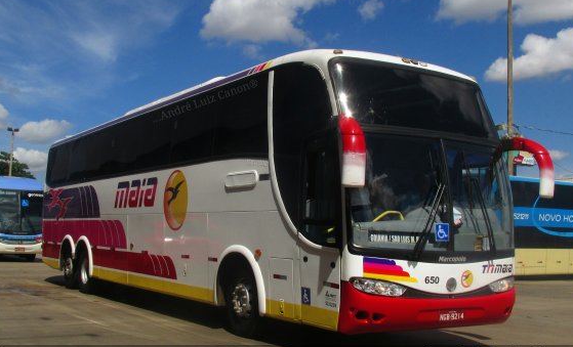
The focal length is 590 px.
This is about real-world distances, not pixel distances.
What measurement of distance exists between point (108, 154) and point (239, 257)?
5.92 meters

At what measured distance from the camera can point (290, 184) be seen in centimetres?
773

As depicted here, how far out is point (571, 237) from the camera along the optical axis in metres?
22.8

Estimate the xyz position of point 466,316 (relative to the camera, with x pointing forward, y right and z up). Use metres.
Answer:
(7.16, 2.16, -1.72)

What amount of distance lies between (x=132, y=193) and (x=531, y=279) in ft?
57.6

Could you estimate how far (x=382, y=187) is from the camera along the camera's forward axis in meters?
6.86

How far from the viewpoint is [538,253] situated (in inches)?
860

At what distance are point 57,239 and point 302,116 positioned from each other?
10.7 meters

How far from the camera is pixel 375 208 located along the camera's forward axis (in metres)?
6.78

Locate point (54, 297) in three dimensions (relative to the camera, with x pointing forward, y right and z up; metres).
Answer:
(13.02, -5.10, -2.73)

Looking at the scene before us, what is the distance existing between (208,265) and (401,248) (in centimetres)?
374

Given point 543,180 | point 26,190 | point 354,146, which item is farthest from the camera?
point 26,190

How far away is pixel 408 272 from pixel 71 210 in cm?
1094

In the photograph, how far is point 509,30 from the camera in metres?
21.2

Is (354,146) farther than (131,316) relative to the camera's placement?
No

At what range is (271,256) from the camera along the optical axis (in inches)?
317

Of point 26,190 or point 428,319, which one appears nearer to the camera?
point 428,319

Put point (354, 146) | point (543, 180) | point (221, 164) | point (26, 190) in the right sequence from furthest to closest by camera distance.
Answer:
point (26, 190) → point (221, 164) → point (543, 180) → point (354, 146)

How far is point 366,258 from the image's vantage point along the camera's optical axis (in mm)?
6606

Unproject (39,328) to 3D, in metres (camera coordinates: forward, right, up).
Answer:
(8.88, -3.71, -2.32)

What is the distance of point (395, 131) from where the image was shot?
23.3 ft

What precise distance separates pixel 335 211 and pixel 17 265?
67.5 ft

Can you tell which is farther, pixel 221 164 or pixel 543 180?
pixel 221 164
